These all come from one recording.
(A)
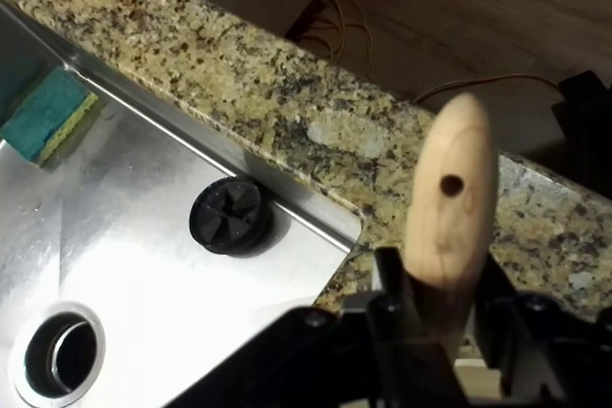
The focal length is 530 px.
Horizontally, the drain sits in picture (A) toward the left.
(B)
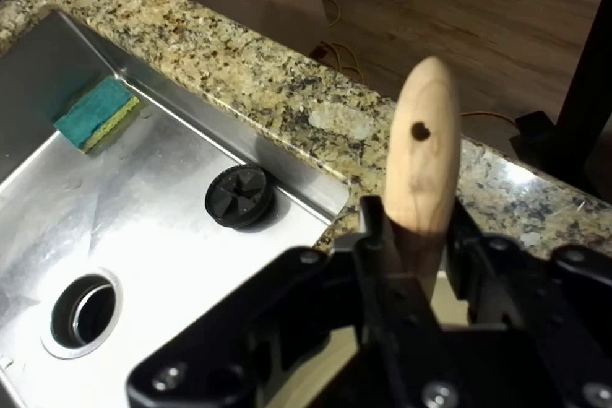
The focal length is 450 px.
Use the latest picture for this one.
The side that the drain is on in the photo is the left.
